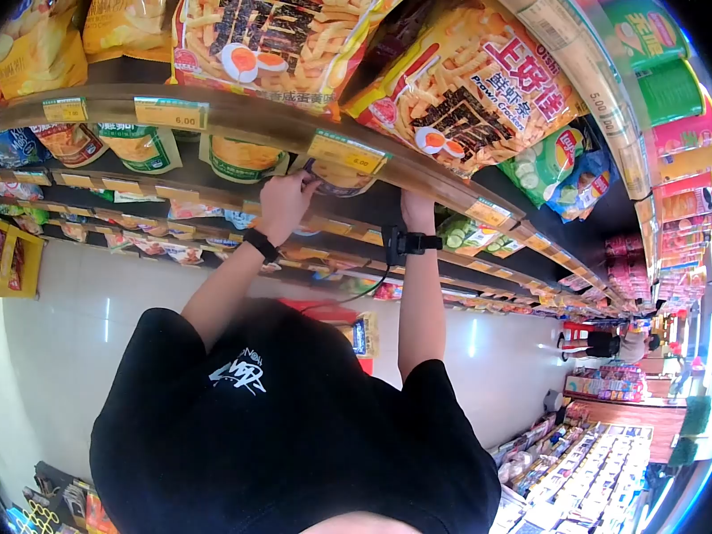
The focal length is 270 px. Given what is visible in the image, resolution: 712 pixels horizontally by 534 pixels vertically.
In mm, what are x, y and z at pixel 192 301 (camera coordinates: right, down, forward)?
(-236, 50, 345)

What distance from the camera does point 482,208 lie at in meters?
0.369

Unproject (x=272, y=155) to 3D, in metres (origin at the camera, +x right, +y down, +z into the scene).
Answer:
(-0.123, -0.168, 0.371)

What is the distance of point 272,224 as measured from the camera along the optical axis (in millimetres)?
380

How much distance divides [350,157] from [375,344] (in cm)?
82.7

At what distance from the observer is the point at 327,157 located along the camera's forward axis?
285 millimetres

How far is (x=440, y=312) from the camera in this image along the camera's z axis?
1.408 ft

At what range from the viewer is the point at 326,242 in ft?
2.943

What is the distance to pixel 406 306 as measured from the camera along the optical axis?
17.32 inches

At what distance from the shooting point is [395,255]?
1.550 feet

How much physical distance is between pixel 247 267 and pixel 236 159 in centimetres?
16.9

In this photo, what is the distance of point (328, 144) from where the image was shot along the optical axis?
26.9 centimetres

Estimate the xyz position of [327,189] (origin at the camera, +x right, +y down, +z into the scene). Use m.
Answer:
(-0.049, -0.137, 0.470)

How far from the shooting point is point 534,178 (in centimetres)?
36.4
